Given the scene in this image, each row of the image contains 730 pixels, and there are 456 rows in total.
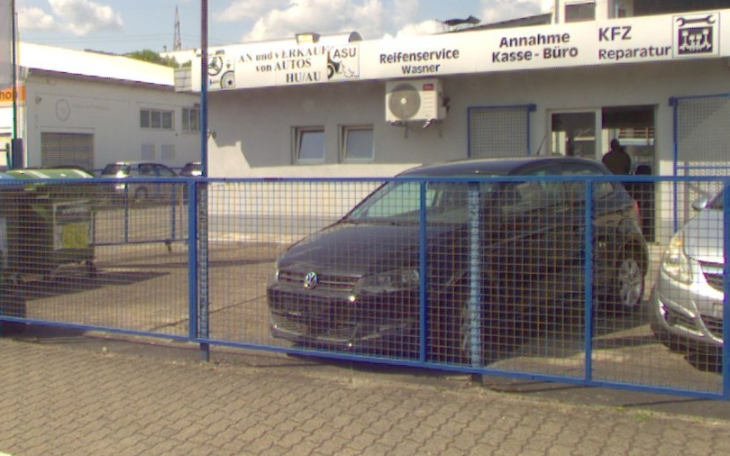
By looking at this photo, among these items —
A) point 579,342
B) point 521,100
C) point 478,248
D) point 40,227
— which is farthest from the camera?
point 521,100

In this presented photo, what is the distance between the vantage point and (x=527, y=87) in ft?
48.1

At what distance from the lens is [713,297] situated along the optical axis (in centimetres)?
588

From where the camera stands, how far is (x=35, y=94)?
94.5ft

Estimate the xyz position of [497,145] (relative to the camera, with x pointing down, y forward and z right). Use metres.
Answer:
(-1.31, 14.90, 2.12)

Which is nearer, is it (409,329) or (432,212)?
(432,212)

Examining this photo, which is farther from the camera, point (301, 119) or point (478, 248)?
point (301, 119)

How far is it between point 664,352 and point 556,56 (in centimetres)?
770

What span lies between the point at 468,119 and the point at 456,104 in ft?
1.02

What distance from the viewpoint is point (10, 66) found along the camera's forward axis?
488 inches

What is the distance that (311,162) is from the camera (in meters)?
16.4

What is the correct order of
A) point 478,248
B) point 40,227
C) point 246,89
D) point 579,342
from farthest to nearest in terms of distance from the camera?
point 246,89 > point 40,227 > point 579,342 > point 478,248

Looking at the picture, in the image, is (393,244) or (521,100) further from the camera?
(521,100)

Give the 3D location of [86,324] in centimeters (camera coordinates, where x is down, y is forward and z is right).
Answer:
(89, 819, -264)

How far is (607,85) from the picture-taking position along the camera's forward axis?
1421cm

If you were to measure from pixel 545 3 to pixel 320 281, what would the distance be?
77.0 metres

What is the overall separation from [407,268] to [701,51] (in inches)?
337

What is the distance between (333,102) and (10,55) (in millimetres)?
5890

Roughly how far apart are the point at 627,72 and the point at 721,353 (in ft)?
29.3

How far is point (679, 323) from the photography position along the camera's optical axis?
242 inches

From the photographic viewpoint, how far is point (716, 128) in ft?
44.8

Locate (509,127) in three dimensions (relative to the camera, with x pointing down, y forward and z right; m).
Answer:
(-1.58, 14.82, 2.29)

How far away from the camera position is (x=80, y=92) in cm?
3090
